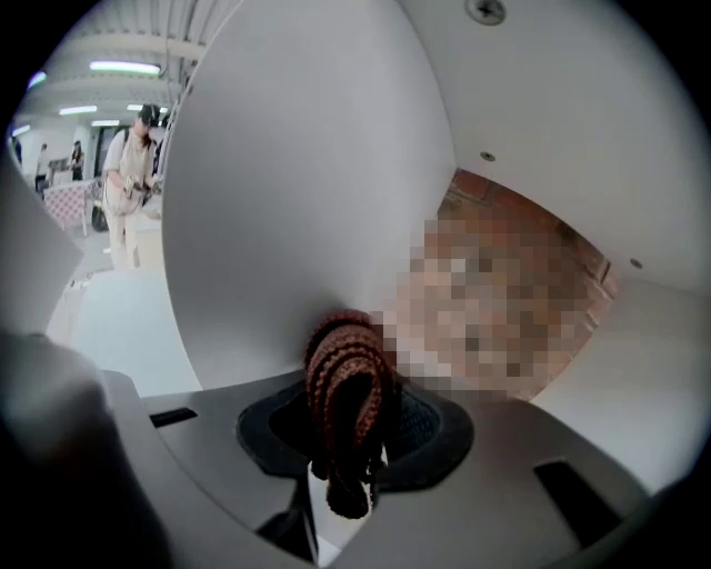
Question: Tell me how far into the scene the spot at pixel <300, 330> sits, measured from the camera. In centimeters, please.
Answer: 9.3cm.

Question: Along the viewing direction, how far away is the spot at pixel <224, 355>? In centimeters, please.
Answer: 5.8cm.

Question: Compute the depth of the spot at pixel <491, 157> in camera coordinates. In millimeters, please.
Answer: 104mm.

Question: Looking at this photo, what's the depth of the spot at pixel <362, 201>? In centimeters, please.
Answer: 7.6cm.

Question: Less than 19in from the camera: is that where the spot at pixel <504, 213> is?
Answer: Yes.

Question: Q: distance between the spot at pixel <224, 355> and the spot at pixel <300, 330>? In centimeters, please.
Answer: 4.2cm.

